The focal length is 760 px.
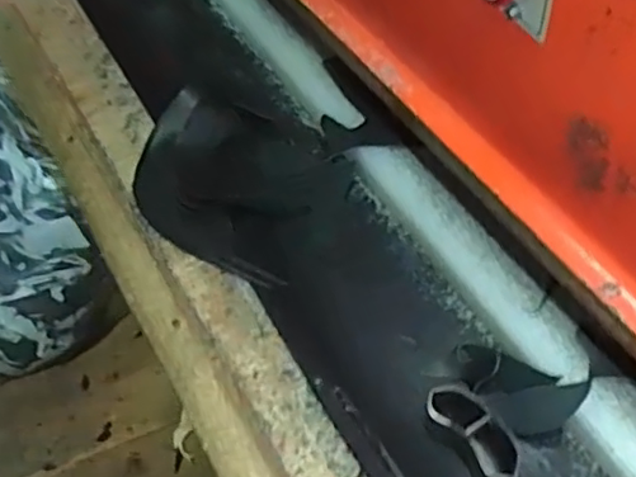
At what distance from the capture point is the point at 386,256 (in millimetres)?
636

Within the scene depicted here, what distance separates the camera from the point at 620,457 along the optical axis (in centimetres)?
48.9

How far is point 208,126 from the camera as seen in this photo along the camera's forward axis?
69.0cm

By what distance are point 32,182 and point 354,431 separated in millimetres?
952

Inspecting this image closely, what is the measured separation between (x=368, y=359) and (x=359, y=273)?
81mm

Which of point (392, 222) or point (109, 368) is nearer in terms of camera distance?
point (392, 222)

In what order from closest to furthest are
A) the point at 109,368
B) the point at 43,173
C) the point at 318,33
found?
the point at 318,33 → the point at 43,173 → the point at 109,368

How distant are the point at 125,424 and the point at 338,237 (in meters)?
0.952

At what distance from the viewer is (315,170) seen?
0.681m

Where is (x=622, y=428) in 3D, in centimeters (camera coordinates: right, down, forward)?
(20.3, 12.7, 49.8)

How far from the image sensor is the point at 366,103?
68.7 cm

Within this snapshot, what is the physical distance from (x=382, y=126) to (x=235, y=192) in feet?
0.473

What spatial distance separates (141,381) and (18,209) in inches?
16.11

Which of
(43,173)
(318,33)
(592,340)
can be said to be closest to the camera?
(592,340)

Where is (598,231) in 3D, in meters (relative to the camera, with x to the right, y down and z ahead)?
(0.189, -0.005, 0.504)

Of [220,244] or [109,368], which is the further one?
[109,368]

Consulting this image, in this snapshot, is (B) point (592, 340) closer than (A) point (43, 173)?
Yes

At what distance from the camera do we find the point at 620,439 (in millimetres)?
496

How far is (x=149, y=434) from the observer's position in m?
1.428

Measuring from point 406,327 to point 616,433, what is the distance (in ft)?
0.558

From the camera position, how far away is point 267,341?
576 mm

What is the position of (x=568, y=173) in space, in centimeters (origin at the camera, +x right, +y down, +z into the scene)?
(17.1, -4.5, 51.2)

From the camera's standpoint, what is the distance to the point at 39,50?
0.738m
